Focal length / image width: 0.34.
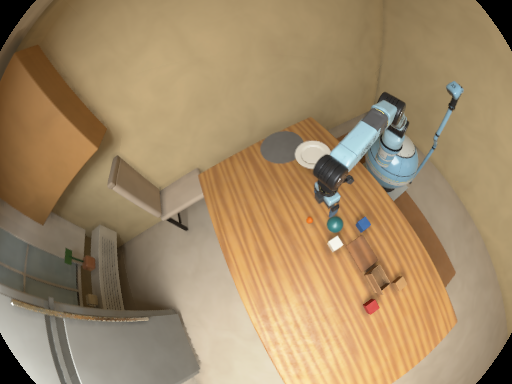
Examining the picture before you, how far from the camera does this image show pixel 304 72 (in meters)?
1.42

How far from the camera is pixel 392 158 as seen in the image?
40.41 inches

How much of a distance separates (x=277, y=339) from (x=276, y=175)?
1.02 m

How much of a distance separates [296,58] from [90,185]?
7.994ft

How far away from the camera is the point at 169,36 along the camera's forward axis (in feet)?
2.53

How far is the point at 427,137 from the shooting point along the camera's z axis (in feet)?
4.78

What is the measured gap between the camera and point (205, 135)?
5.206 feet

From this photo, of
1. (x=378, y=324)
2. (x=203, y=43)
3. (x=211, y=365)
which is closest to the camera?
(x=378, y=324)

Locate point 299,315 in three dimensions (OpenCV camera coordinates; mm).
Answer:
(226, 641, 740)

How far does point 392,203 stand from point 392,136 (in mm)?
448

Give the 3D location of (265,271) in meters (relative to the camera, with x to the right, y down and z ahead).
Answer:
(0.053, 0.440, 0.906)

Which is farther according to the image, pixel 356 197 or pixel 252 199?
pixel 252 199

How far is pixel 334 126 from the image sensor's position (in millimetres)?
2236

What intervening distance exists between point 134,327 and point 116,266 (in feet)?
3.67

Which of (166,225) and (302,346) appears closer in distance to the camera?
(302,346)

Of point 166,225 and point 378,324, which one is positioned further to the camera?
point 166,225

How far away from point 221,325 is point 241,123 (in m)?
2.07

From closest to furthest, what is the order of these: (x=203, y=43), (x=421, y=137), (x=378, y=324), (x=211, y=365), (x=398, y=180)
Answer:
1. (x=378, y=324)
2. (x=203, y=43)
3. (x=398, y=180)
4. (x=211, y=365)
5. (x=421, y=137)

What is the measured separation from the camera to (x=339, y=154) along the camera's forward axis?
1.493 feet

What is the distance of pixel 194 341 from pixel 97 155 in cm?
214.4

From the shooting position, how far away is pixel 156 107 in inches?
45.45

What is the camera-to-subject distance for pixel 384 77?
1.62 metres

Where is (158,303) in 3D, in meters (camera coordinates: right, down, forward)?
(-1.222, 1.398, 1.661)
